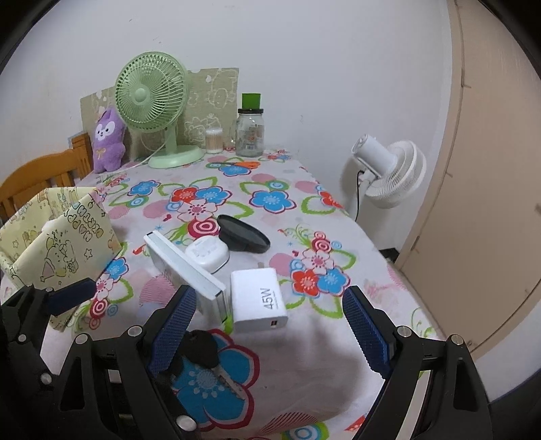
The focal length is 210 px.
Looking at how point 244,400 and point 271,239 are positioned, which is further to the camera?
point 271,239

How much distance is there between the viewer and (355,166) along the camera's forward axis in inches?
32.33

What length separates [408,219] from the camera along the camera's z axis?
1.087 metres

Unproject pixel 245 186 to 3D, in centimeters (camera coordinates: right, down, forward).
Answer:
(-4.8, -9.2, 41.4)

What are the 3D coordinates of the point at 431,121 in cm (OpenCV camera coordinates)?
(82.9, -56.2, 70.1)

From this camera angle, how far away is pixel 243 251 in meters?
0.260

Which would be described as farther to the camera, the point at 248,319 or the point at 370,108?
the point at 370,108

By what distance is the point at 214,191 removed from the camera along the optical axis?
39.2 cm

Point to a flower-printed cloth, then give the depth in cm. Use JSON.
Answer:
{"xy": [304, 359], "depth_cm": 15.4}

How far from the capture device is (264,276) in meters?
0.197

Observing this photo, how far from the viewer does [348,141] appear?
2.446ft

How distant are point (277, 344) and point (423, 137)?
113.5cm

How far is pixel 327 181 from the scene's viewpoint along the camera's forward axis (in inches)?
33.31

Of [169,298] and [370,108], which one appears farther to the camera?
[370,108]

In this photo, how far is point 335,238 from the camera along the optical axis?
0.958ft

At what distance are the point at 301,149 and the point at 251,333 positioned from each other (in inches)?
27.90

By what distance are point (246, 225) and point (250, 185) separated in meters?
0.160

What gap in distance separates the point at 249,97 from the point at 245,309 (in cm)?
53.1
